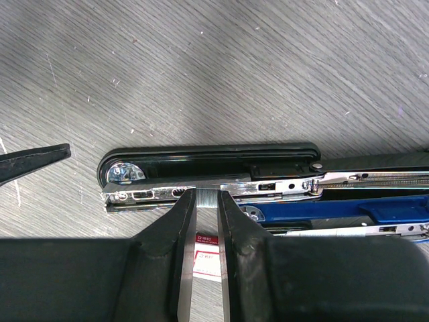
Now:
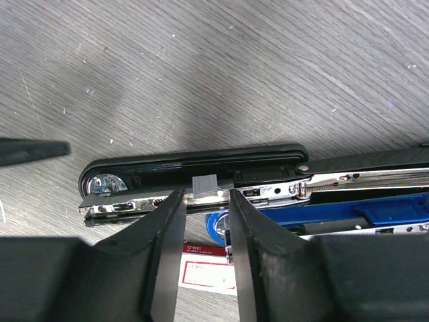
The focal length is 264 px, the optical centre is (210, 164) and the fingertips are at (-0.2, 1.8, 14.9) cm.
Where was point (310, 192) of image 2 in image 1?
[321, 188]
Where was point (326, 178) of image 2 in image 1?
[337, 177]
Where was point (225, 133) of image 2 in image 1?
[243, 129]
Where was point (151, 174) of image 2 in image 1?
[170, 164]
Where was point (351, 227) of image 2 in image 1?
[355, 224]
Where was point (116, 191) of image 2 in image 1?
[135, 180]
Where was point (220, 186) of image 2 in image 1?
[238, 180]
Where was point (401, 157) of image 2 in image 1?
[407, 161]
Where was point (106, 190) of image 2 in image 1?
[125, 179]
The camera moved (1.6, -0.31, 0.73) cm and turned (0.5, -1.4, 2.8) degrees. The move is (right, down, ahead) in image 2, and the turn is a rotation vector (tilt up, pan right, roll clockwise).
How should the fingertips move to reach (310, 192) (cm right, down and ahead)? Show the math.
Match in image 1: (321, 188)
Lens distortion: small
Corrected for the turn = (321, 188) rotated by (-0.5, 1.4, -2.8) degrees = (330, 185)
Parallax in x = 330 - 310 = 20 px
Pixels from centre = 330 - 210 = 120 px
Depth = (focal length * move right - pixels from centre * move ahead) / parallax = (264 * 1.6 - 120 * 0.73) / 20 = (422.4 - 87.6) / 20 = 334.8 / 20 = 16.7 cm
Right of the camera = (x - centre x) * depth / focal length = (310 - 210) * 16.7 / 264 = 6.3 cm
Down from the camera = (y - centre y) * depth / focal length = (192 - 164) * 16.7 / 264 = 1.8 cm
Offset = (right, down, depth) - fingertips = (6.3, 1.8, 16.7) - (-0.2, 1.8, 14.9) = (6.5, 0.0, 1.8) cm
Between the fingers? no
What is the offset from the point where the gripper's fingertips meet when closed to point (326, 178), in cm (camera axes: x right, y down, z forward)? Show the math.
Match in image 1: (337, 177)
Lens distortion: small
Corrected for the turn = (337, 177) rotated by (-0.5, 1.4, -2.8) degrees = (346, 173)
Parallax in x = 346 - 326 = 20 px
Pixels from centre = 346 - 210 = 136 px
Depth = (focal length * move right - pixels from centre * move ahead) / parallax = (264 * 1.6 - 136 * 0.73) / 20 = (422.4 - 99.28) / 20 = 323.12 / 20 = 16.2 cm
Right of the camera = (x - centre x) * depth / focal length = (326 - 210) * 16.2 / 264 = 7.1 cm
Down from the camera = (y - centre y) * depth / focal length = (178 - 164) * 16.2 / 264 = 0.9 cm
Offset = (right, down, depth) - fingertips = (7.1, 0.9, 16.2) - (-0.2, 1.8, 14.9) = (7.3, -0.9, 1.3) cm
Between the fingers? no
